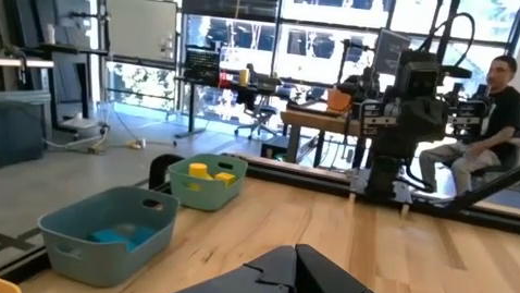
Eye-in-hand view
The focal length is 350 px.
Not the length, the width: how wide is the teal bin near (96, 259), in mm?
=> 157 millimetres
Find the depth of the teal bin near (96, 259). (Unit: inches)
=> 13.8 inches
